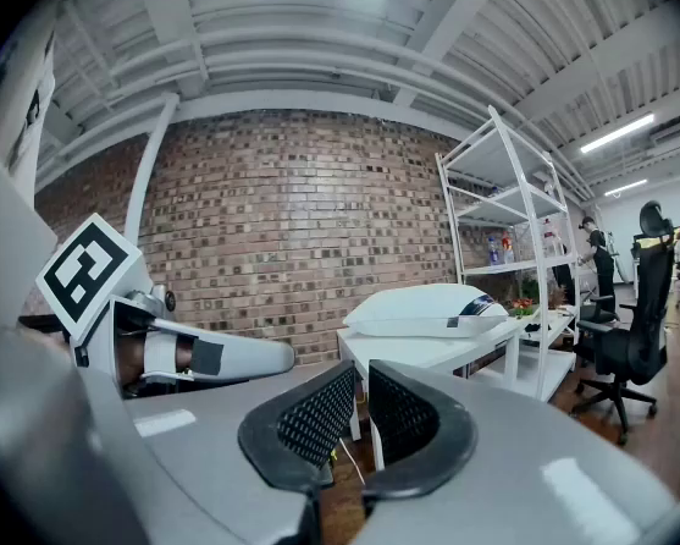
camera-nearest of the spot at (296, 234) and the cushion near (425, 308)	the cushion near (425, 308)
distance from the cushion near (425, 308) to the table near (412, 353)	18 cm
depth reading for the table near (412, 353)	57 cm
